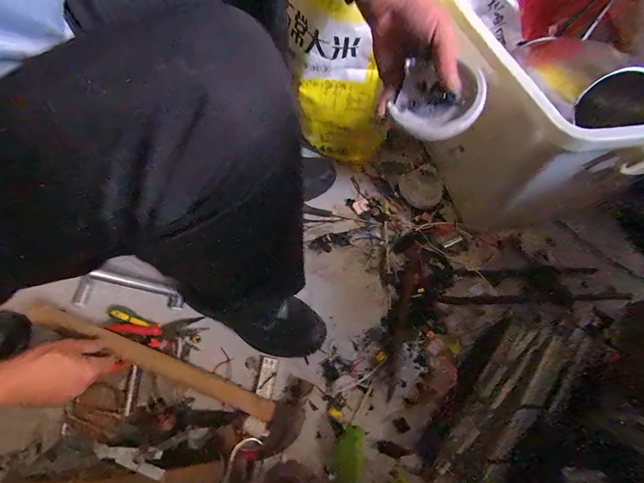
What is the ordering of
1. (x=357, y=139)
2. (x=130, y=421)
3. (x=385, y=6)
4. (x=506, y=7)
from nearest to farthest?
(x=385, y=6)
(x=506, y=7)
(x=130, y=421)
(x=357, y=139)

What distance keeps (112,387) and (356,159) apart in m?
0.654

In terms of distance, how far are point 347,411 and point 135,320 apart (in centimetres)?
41.9

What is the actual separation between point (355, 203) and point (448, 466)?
1.606 ft

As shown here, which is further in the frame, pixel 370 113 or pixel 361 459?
pixel 370 113

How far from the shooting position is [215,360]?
54.6 cm

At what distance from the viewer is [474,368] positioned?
500mm

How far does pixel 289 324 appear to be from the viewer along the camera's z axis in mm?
513

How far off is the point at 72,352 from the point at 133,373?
156 millimetres

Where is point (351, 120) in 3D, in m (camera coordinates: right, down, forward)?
(0.061, -0.253, 0.624)

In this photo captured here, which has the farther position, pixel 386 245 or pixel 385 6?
pixel 386 245

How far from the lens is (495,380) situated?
0.485 m

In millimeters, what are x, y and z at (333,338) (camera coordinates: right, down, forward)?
(21, 180, 556)

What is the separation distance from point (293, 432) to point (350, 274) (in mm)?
296

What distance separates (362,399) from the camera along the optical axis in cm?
51.2

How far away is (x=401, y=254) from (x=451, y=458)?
13.56 inches

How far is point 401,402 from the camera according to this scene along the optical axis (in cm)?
50.1

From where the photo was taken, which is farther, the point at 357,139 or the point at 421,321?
the point at 357,139

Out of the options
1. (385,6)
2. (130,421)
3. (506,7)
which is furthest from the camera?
(130,421)

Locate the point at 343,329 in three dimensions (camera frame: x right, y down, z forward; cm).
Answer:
(4.0, 16.5, 56.5)

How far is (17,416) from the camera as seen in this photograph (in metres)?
0.506

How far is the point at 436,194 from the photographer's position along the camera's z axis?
2.130 ft

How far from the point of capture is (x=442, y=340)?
53.3 cm
